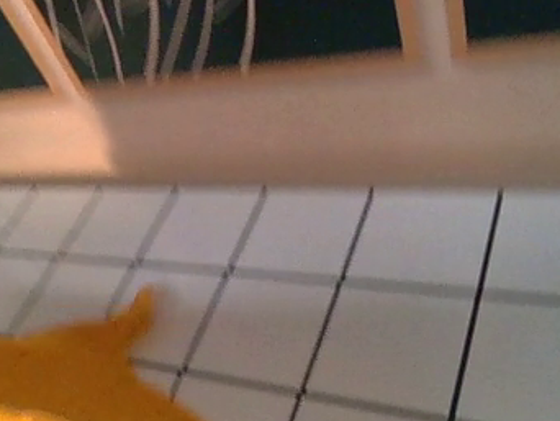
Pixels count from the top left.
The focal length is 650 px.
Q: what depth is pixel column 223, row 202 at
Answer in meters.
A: Pixel column 223, row 202 sits about 0.617 meters away.
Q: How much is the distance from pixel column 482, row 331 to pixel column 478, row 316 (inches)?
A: Just about 0.5 inches.
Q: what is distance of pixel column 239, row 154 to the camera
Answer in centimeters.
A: Its depth is about 61.9 centimeters.
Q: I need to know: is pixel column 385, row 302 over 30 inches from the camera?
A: No
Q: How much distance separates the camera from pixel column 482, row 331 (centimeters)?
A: Looks like 44.5 centimeters.
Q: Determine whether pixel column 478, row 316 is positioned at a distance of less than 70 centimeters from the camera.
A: Yes
